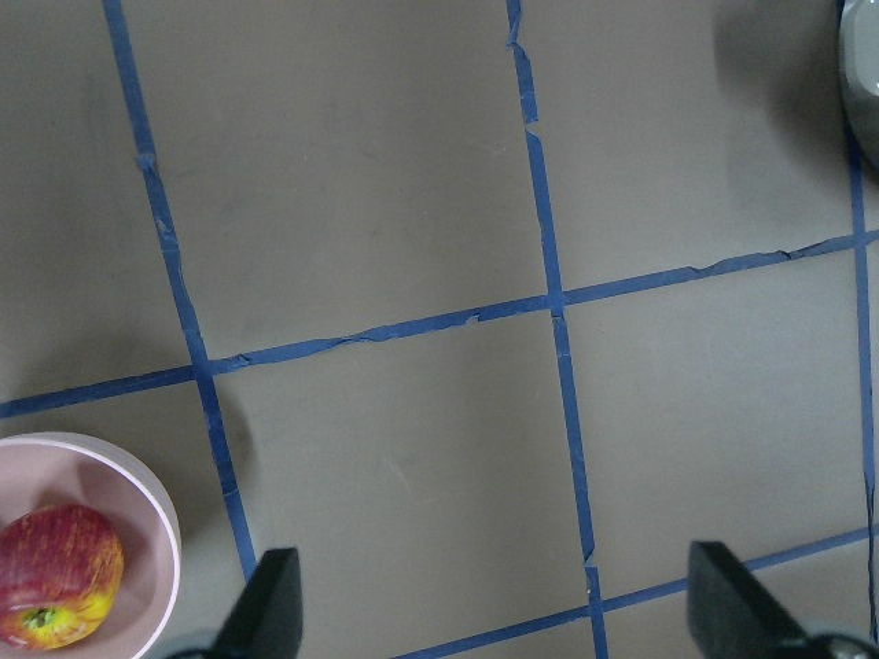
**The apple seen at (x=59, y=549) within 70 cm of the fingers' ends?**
Yep

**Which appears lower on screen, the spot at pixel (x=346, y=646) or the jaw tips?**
The spot at pixel (x=346, y=646)

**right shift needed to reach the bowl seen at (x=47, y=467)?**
Nope

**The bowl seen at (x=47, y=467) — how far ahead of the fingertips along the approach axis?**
Roughly 23 cm

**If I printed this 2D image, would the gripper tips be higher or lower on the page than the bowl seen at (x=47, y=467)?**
Lower

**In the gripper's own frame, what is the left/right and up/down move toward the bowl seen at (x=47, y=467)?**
Left: 25 cm, down: 5 cm

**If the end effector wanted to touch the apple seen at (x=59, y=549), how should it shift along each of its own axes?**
Left: 22 cm, down: 8 cm, forward: 18 cm

